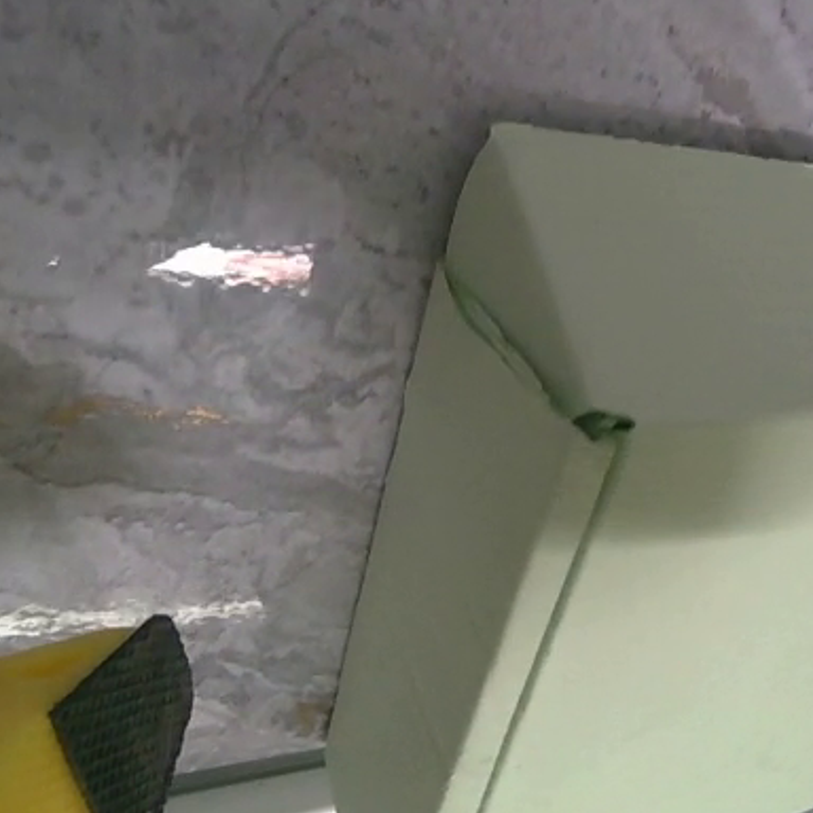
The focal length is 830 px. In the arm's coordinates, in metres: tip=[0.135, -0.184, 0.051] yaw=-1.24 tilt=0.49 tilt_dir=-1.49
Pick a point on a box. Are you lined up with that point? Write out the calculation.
Box: at (788, 462)
Spot straight below the gripper: (482, 620)
Gap right in the picture ~ 0.036 m
Gap up in the picture ~ 0.016 m
Picture right, in the arm's axes = (cos(yaw), sin(yaw)) = (cos(-1.24), sin(-1.24)) = (0.325, -0.946)
Picture up, in the arm's axes = (-sin(yaw), cos(yaw)) = (0.946, 0.325)
Move = gap right * picture right + gap up * picture up = 0.036 * (0.325, -0.946) + 0.016 * (0.946, 0.325) = (0.027, -0.029) m
New position = tip + move = (0.135, -0.184) + (0.027, -0.029) = (0.162, -0.213) m
Length of the move = sqrt(0.027**2 + (-0.029)**2) = 0.040 m
Lined up (within 0.02 m)? 0.040 >= 0.02, so no
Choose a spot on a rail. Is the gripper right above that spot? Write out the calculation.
Rail: at (238, 811)
Spot straight below the gripper: (482, 620)
Gap right in the picture ~ -0.034 m
Gap up in the picture ~ -0.072 m
Picture right, in the arm's axes = (cos(yaw), sin(yaw)) = (cos(-1.24), sin(-1.24)) = (0.325, -0.946)
Picture up, in the arm's axes = (-sin(yaw), cos(yaw)) = (0.946, 0.325)
Move = gap right * picture right + gap up * picture up = -0.034 * (0.325, -0.946) + (-0.072) * (0.946, 0.325) = (-0.079, 0.009) m
New position = tip + move = (0.135, -0.184) + (-0.079, 0.009) = (0.056, -0.175) m
Length of the move = sqrt((-0.079)**2 + 0.009**2) = 0.080 m
Lined up (within 0.02 m)? 0.080 >= 0.02, so no
